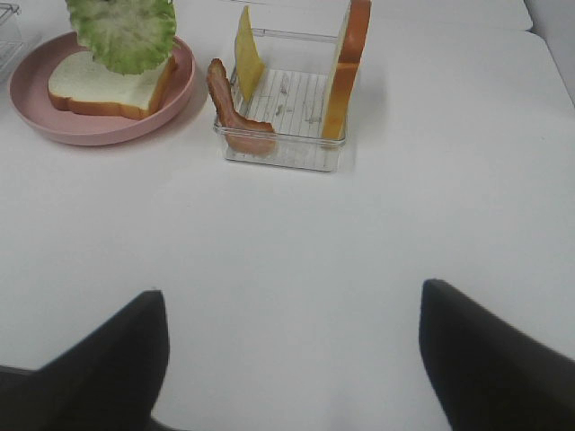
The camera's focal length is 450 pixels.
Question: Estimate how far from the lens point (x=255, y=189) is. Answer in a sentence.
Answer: The range from the camera to point (x=255, y=189) is 448 millimetres.

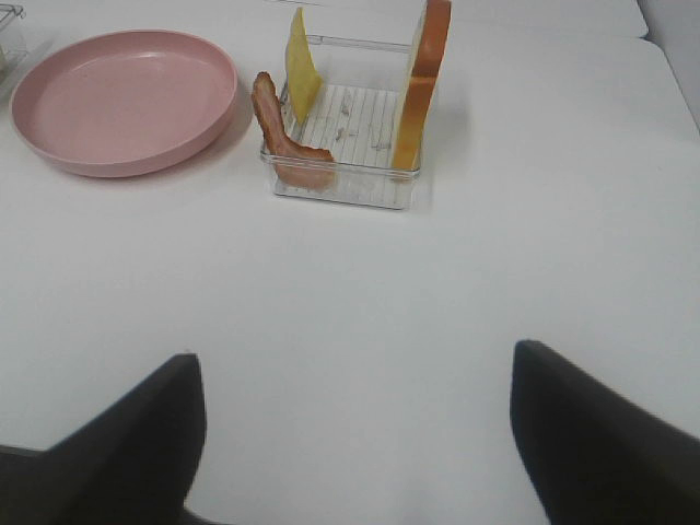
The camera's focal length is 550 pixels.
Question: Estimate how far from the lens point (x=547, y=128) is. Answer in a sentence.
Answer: The range from the camera to point (x=547, y=128) is 539 millimetres.

